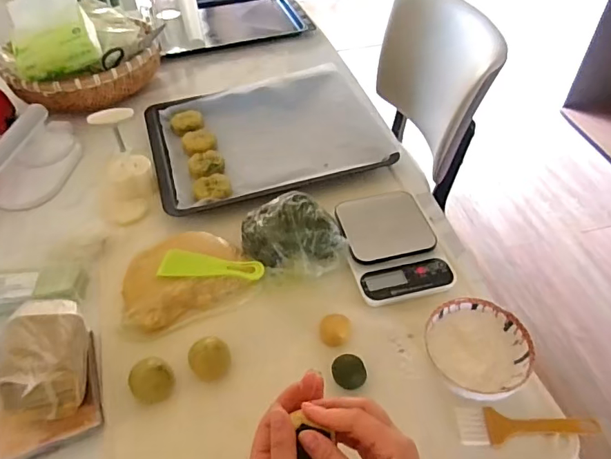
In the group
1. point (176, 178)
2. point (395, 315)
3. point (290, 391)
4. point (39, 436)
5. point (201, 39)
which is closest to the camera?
point (290, 391)

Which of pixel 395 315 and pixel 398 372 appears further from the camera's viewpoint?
pixel 395 315

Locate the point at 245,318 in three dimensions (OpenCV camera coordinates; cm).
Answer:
(-7.9, 11.7, 62.9)

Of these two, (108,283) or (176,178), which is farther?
(176,178)

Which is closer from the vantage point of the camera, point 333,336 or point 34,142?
point 333,336

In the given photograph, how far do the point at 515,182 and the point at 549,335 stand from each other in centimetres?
67.3

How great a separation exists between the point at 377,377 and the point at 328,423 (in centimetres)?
19.1

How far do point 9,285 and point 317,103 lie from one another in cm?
57.1

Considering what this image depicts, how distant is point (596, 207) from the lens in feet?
5.72

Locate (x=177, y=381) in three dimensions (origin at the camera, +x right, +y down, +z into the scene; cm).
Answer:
(-15.2, 18.1, 56.6)

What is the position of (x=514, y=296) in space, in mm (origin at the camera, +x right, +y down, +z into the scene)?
(663, 213, 1507)

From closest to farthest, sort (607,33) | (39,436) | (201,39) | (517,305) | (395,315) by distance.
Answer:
(39,436)
(395,315)
(201,39)
(517,305)
(607,33)

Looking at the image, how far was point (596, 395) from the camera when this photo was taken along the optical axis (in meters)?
1.27

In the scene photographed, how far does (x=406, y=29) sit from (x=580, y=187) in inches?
41.55

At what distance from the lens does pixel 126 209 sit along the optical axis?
0.75 m

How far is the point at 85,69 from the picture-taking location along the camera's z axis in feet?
2.87

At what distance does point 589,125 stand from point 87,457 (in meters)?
2.46

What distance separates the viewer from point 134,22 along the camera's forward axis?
3.354 ft

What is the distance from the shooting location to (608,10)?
1.91 metres

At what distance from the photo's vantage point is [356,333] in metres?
0.60

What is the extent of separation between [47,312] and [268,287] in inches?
10.38

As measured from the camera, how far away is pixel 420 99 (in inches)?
48.66

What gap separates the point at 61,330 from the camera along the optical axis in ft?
1.66
